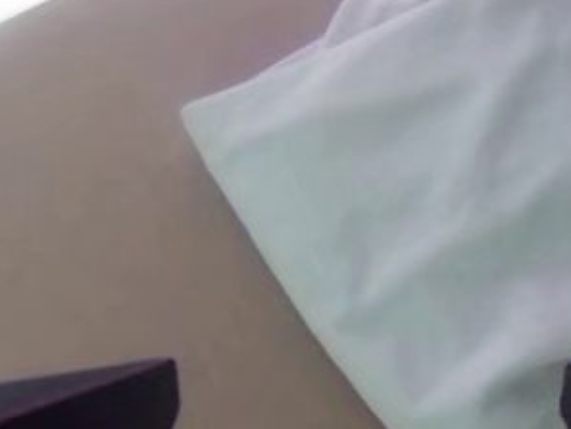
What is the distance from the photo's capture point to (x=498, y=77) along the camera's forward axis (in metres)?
0.304

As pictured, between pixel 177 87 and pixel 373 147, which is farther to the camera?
pixel 177 87

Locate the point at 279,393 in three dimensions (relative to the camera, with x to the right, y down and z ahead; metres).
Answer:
(-0.004, 0.082, 0.296)

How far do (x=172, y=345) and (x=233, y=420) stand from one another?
0.149ft

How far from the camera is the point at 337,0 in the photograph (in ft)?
1.327

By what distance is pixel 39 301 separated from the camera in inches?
12.25

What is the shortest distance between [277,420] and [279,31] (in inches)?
8.92

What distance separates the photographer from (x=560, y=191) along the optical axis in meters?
0.280

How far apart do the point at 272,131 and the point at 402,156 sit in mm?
61

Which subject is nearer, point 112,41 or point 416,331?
point 416,331

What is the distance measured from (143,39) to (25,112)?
0.272 feet

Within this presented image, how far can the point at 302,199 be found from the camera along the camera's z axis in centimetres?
29.6

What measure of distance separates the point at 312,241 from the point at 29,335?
14.5cm

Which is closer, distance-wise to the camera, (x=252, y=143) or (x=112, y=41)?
(x=252, y=143)

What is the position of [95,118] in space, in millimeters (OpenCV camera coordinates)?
(-107, -53, 359)

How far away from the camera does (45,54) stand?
37.9 centimetres

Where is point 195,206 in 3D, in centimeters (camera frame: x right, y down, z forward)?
(-4.6, -0.4, 33.7)

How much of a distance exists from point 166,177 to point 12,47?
0.143 m

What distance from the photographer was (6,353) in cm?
29.9

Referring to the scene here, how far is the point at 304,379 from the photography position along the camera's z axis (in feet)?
0.980

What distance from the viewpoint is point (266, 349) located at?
30.5 centimetres
